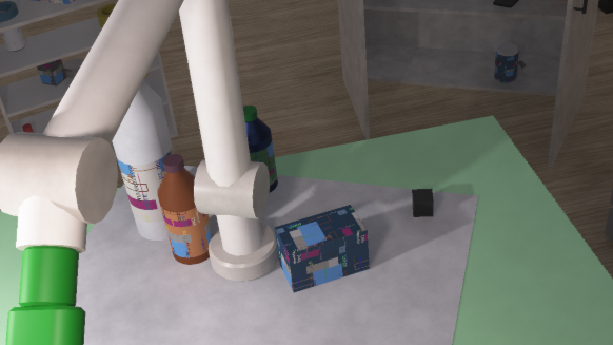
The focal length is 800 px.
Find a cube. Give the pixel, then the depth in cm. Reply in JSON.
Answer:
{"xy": [422, 203], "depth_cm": 127.1}

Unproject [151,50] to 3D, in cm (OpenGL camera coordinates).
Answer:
(-16.4, 12.9, -83.5)

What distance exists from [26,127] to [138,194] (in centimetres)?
169.3

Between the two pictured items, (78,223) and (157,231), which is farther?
(157,231)

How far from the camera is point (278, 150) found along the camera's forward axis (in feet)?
9.49

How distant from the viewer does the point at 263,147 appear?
131.5 cm

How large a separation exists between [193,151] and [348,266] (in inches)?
71.95

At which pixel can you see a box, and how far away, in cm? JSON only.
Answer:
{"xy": [322, 248], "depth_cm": 114.6}

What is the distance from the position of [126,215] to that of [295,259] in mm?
367

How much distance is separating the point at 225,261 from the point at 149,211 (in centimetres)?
16.2

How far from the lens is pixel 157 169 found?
1.22 meters

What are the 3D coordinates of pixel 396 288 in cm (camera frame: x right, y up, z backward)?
(13.2, -17.0, -116.8)

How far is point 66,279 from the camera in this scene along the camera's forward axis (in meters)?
0.72

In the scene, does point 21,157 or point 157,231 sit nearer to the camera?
point 21,157

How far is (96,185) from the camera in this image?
29.42 inches

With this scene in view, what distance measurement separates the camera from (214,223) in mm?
1321

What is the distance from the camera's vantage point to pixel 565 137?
2.78m

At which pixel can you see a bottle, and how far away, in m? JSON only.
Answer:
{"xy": [183, 213], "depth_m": 1.183}

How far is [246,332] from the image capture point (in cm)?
112.4
